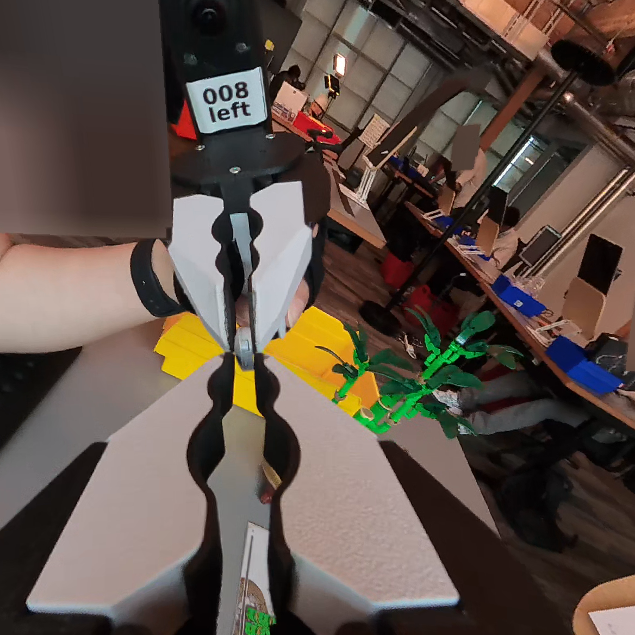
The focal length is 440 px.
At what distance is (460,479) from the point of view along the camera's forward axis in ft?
2.523

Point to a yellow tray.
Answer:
[299, 336]

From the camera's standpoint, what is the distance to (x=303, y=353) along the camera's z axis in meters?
0.757

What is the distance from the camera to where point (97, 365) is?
0.477 metres

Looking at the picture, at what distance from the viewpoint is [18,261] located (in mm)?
339

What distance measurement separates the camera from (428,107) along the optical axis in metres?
2.150

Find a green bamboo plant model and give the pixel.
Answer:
[418, 381]

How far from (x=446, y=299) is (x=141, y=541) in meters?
4.664

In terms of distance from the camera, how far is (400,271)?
4.908 meters

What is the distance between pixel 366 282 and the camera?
14.992 ft

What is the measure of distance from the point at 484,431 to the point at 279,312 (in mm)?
2731

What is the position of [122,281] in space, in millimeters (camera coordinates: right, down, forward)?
(-151, -27, 329)

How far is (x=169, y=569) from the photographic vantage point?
6.0 cm

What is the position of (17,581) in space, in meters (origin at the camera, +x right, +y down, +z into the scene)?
(-0.045, 0.040, 0.055)
